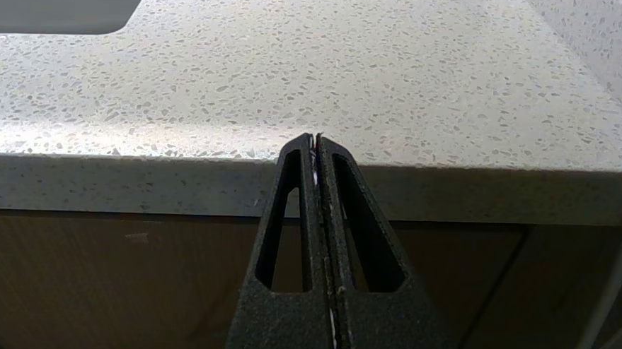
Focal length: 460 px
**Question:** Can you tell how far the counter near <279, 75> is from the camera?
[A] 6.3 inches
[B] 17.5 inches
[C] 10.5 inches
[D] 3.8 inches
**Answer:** [C] 10.5 inches

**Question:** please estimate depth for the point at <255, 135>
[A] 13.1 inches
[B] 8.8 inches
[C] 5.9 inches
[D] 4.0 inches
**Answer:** [B] 8.8 inches

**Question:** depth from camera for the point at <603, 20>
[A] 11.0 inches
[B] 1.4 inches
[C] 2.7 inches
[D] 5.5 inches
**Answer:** [A] 11.0 inches

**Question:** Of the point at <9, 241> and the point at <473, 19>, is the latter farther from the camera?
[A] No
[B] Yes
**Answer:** [B] Yes

